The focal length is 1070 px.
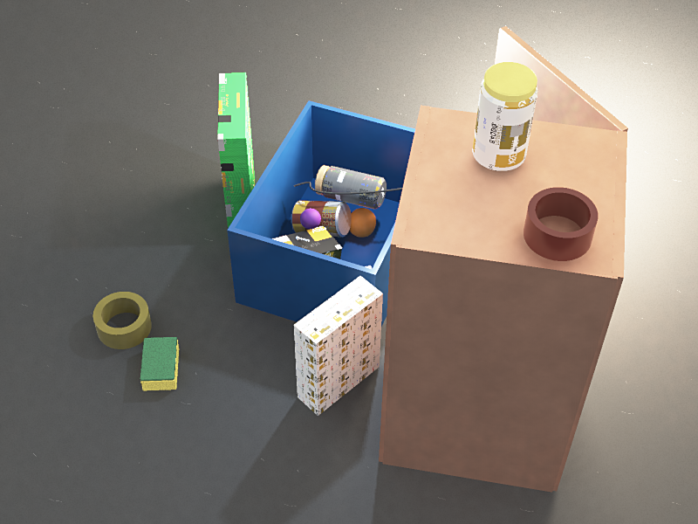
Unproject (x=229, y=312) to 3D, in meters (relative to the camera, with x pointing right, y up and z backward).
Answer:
(-0.242, -0.102, -2.187)

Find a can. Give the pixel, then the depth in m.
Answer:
(329, 216), 2.226 m

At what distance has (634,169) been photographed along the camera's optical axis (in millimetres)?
2466

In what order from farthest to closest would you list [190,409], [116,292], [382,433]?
[116,292], [190,409], [382,433]

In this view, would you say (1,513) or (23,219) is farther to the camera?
(23,219)

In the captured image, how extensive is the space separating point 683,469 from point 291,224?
91.6cm

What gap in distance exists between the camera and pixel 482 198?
1.572 meters

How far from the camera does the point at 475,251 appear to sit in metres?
1.505

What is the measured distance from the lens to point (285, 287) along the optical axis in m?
2.101

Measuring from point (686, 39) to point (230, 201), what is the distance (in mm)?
1332

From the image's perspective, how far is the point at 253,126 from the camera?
8.375 ft

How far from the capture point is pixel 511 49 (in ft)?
6.011

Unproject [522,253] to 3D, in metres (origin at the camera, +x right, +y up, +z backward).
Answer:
(0.242, 0.012, -1.503)

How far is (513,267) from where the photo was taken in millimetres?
1496

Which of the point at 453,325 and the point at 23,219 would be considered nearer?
the point at 453,325

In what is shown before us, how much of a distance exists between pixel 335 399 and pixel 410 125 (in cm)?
80.1

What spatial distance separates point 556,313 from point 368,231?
0.788m

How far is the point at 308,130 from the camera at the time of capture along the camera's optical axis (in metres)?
2.303
